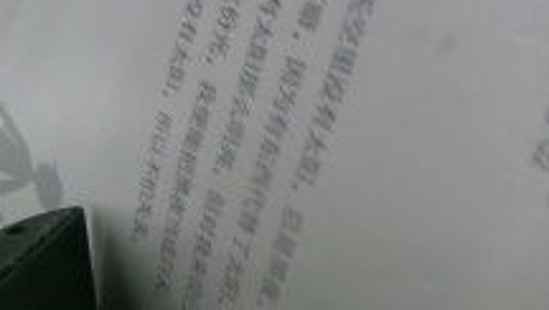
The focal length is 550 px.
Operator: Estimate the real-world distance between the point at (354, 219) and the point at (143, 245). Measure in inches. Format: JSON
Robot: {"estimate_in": 1.4}
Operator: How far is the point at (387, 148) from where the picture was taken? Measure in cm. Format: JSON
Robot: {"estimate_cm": 6.1}
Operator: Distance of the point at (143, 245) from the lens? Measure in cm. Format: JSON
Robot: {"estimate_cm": 8.3}
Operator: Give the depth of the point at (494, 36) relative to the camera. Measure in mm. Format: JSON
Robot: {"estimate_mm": 60}
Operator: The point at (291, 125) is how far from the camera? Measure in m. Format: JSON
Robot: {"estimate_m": 0.067}
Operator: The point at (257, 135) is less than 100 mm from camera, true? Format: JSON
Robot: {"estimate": true}
